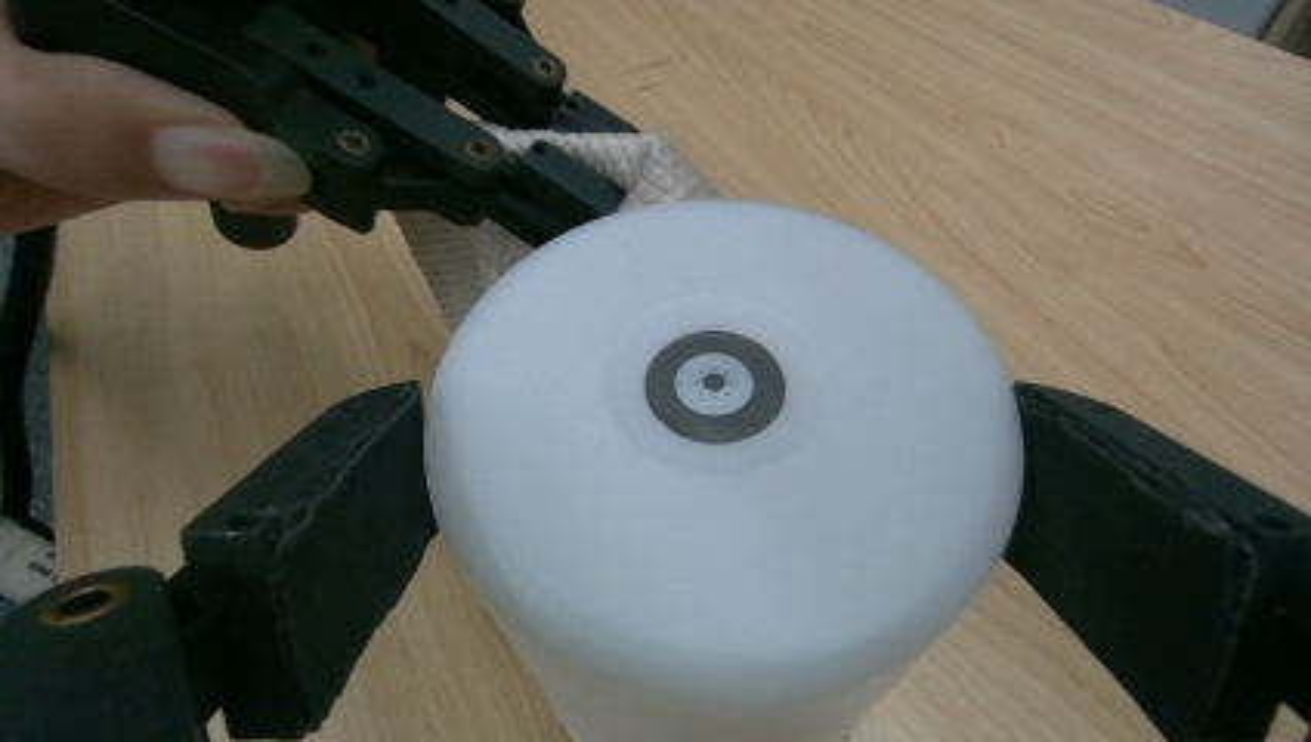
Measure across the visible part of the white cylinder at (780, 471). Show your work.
True span ≈ 6.9 cm
Endpoints: (428, 471), (1021, 471)
Span in pixels = 1021 - 428 = 593 px
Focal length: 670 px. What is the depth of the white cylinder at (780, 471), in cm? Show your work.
Distance = focal length * true span / span in pixels = 670 * 6.9 / 593 = 7.8 cm
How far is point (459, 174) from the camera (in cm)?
12.8
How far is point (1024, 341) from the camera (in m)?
0.247
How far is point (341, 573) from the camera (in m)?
0.068
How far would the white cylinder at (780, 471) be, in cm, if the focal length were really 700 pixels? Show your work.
Distance = focal length * true span / span in pixels = 700 * 6.9 / 593 = 8.1 cm
